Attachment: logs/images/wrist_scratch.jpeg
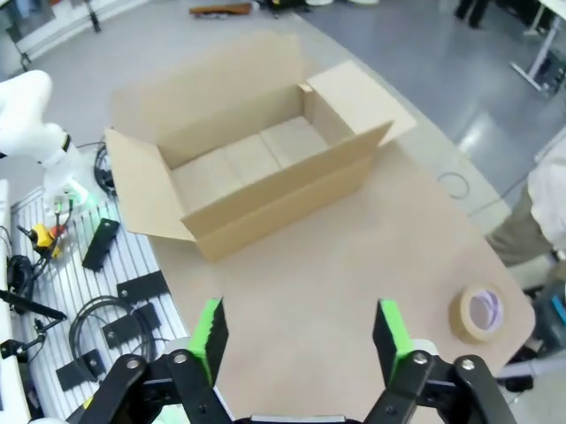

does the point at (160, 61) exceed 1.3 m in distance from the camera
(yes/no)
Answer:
yes
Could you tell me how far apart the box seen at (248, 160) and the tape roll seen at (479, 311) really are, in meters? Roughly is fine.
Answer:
0.6
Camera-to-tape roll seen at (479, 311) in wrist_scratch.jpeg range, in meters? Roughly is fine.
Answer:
0.5
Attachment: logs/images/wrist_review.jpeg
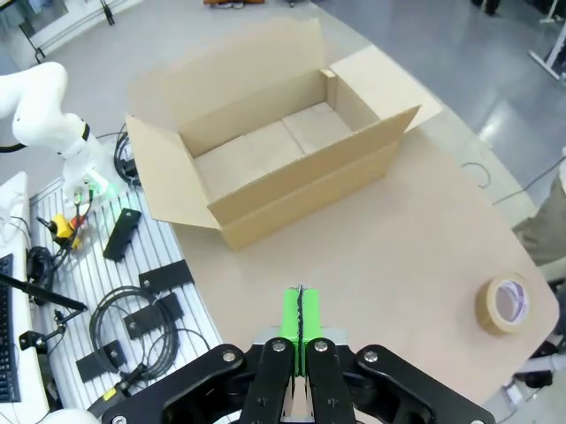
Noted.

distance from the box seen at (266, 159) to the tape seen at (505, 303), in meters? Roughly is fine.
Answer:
0.6
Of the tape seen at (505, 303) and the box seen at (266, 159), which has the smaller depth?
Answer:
tape
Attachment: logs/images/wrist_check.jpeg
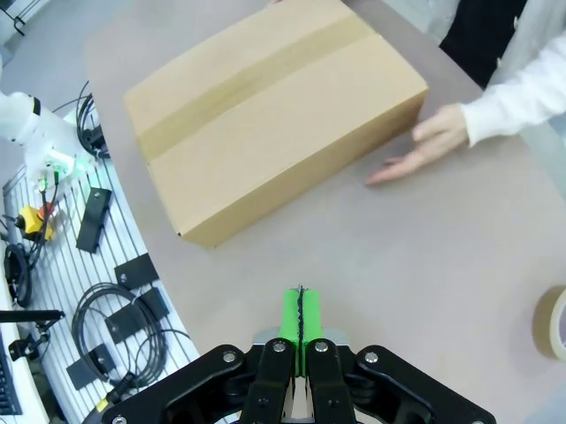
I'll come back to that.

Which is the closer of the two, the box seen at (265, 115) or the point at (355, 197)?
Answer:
box seen at (265, 115)
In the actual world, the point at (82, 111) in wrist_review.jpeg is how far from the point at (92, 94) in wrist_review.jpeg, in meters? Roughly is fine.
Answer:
0.2
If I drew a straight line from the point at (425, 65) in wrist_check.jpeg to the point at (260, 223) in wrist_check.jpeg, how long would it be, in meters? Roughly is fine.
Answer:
0.4
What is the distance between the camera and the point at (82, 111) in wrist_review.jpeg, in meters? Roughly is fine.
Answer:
2.1
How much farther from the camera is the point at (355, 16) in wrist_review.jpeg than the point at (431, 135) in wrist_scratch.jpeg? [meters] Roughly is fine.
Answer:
0.5
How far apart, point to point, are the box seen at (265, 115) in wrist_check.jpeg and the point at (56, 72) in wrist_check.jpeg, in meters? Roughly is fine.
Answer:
2.5
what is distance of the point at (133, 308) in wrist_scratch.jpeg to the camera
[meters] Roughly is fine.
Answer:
0.7
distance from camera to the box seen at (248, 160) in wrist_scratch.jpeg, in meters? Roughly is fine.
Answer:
0.7
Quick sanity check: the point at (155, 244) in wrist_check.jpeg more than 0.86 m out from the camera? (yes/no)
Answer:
no
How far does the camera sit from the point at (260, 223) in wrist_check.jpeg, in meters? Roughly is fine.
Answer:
0.4
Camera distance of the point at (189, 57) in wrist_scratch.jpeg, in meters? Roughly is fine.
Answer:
2.3
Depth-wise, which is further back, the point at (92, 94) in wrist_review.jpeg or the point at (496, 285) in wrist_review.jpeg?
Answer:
point at (92, 94) in wrist_review.jpeg
